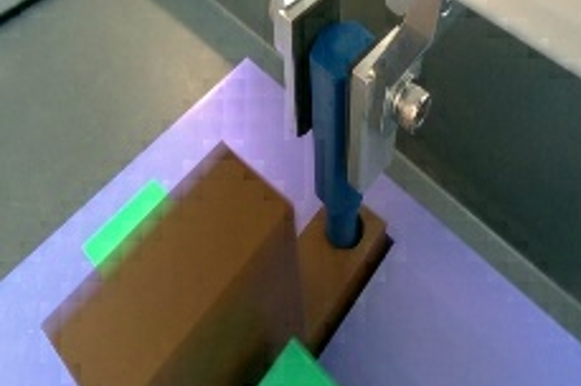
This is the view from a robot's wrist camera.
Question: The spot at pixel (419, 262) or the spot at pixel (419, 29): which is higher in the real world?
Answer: spot at pixel (419, 29)

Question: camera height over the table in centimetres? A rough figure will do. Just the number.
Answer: 22

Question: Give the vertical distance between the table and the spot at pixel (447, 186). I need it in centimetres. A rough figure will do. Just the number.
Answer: 0

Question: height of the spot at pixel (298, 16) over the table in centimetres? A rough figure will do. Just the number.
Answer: 15

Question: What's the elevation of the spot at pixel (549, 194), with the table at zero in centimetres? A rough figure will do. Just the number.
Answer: 4

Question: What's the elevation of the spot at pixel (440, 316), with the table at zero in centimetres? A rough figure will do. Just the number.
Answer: 5

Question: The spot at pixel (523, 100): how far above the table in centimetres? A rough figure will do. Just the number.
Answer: 7

